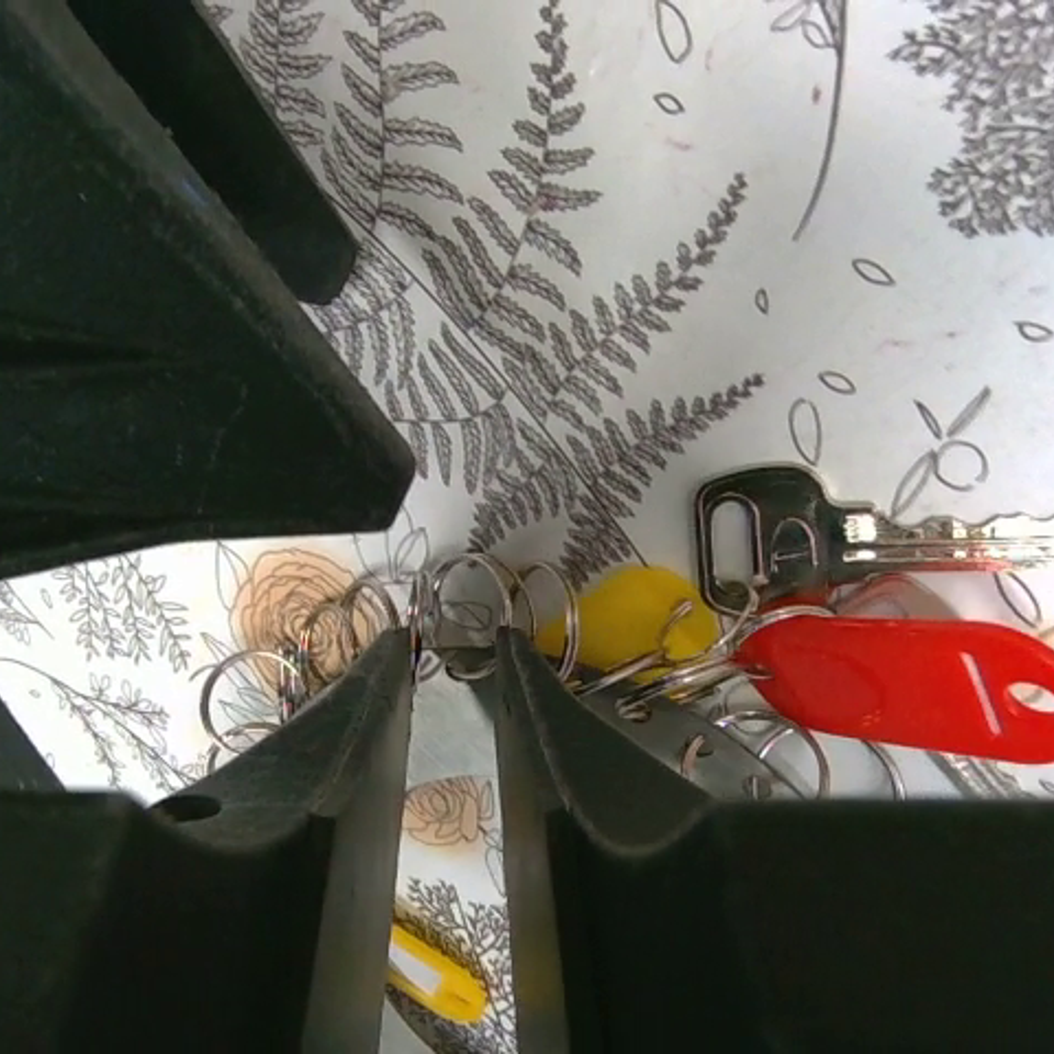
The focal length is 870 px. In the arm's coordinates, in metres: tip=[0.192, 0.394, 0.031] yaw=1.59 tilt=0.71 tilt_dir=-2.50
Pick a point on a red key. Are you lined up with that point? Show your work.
Red key: at (925, 686)
Where the gripper would land if lowered vertically: (490, 616)
Offset right in the image ~ 0.073 m
Offset up in the image ~ 0.005 m, after correcting for the viewing angle (in raw pixels, the point is below the landing spot)
Image right, in the arm's axes = (cos(yaw), sin(yaw)) = (cos(1.59), sin(1.59)) = (-0.019, 1.000)
Image up, in the arm's axes = (-sin(yaw), cos(yaw)) = (-1.000, -0.019)
Move = offset right * image right + offset up * image up = 0.073 * (-0.019, 1.000) + 0.005 * (-1.000, -0.019) = (-0.006, 0.073) m
New position = tip + move = (0.192, 0.394) + (-0.006, 0.073) = (0.186, 0.467) m
Distance to move = sqrt((-0.006)**2 + 0.073**2) = 0.073 m
Lined up (within 0.02 m)? 0.073 >= 0.02, so no
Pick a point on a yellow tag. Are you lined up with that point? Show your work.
Yellow tag: at (626, 604)
Where the gripper would land if lowered vertically: (490, 616)
Offset right in the image ~ 0.026 m
Offset up in the image ~ 0.007 m
Image right, in the arm's axes = (cos(yaw), sin(yaw)) = (cos(1.59), sin(1.59)) = (-0.019, 1.000)
Image up, in the arm's axes = (-sin(yaw), cos(yaw)) = (-1.000, -0.019)
Move = offset right * image right + offset up * image up = 0.026 * (-0.019, 1.000) + 0.007 * (-1.000, -0.019) = (-0.007, 0.026) m
New position = tip + move = (0.192, 0.394) + (-0.007, 0.026) = (0.185, 0.420) m
Distance to move = sqrt((-0.007)**2 + 0.026**2) = 0.027 m
Lined up (within 0.02 m)? 0.027 >= 0.02, so no
